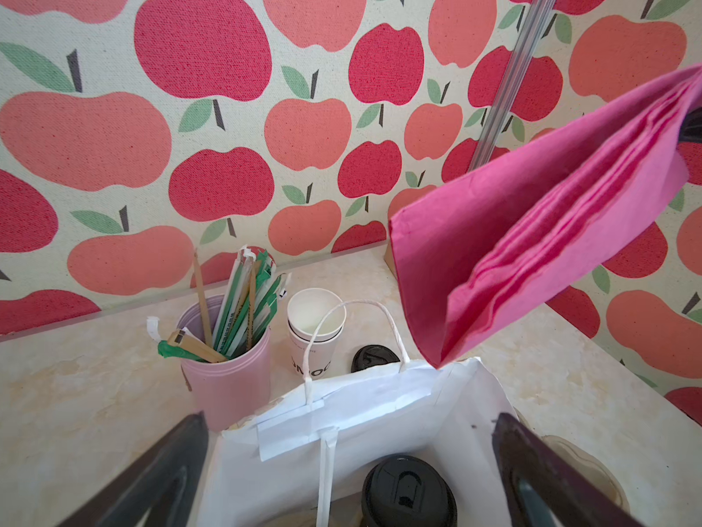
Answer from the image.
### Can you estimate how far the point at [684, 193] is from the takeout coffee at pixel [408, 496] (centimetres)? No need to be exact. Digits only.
70

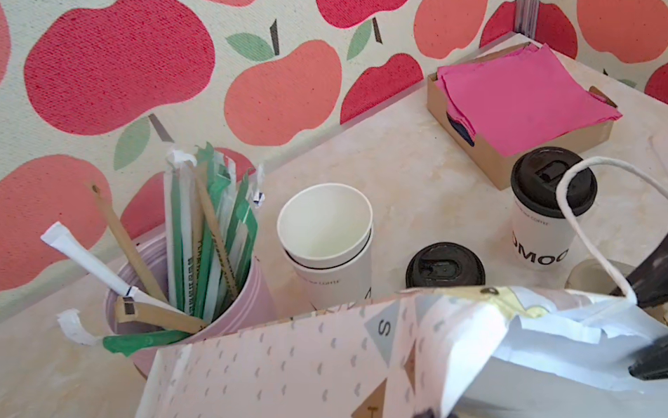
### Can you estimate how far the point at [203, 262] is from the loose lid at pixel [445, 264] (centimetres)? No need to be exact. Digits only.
25

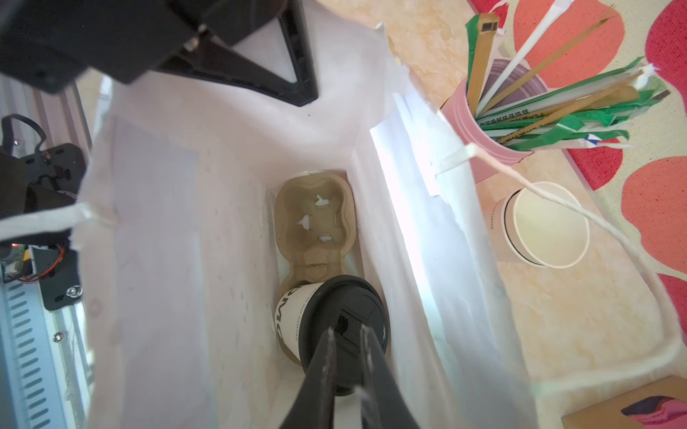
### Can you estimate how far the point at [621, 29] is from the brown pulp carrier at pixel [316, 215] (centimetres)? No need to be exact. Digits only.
51

